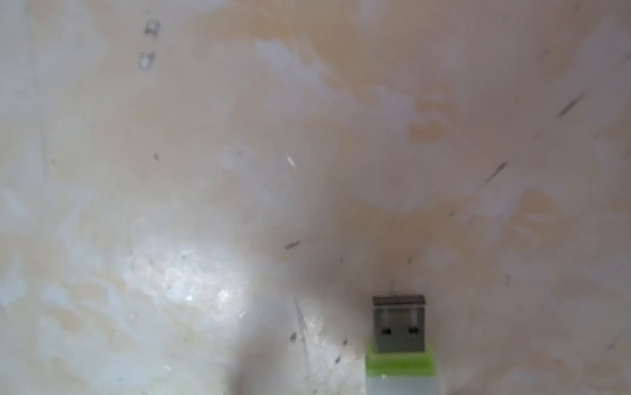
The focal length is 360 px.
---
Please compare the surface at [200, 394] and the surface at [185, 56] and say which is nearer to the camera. The surface at [185, 56].
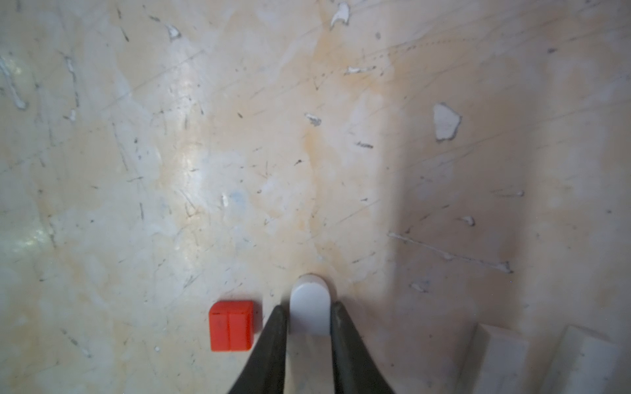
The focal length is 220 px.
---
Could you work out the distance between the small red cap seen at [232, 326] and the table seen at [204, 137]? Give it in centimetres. About 7.2 centimeters.
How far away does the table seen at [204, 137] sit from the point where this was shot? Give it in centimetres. About 8.6 centimeters.
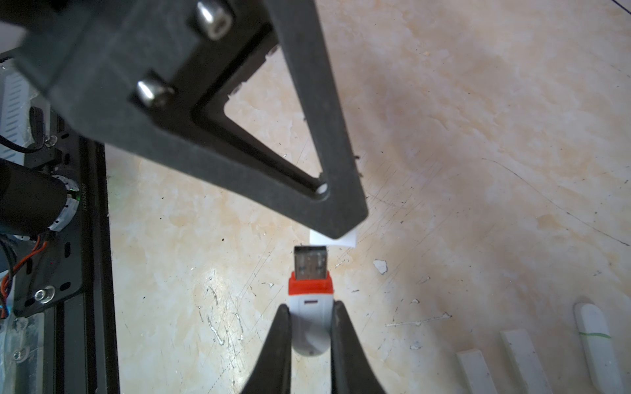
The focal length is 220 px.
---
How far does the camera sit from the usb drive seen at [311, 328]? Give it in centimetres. About 9.2 centimeters.
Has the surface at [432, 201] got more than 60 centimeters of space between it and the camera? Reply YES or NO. NO.
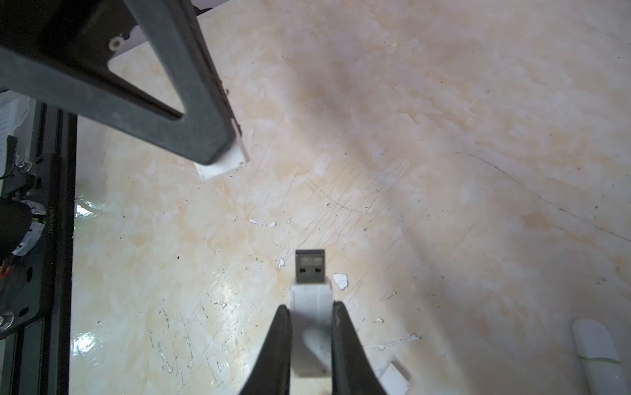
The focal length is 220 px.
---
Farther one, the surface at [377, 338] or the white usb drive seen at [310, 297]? The surface at [377, 338].
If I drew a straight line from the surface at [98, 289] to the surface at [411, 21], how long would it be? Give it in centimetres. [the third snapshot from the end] About 16.2 centimeters.
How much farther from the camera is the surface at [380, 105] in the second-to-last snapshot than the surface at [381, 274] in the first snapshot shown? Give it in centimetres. 19.2 centimeters.
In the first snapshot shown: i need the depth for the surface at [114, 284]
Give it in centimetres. About 9.2 centimeters.
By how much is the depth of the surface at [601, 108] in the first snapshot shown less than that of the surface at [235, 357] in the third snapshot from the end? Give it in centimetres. 3.4 centimeters.
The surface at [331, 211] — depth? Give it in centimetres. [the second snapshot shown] About 9.2 centimeters.
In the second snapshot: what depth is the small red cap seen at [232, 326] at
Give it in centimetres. About 9.1 centimeters.
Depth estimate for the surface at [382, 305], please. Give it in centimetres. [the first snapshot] About 8.2 centimeters.
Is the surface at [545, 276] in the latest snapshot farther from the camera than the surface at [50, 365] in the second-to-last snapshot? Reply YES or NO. NO.
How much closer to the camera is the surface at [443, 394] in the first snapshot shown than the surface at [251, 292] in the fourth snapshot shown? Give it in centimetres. 11.3 centimeters.
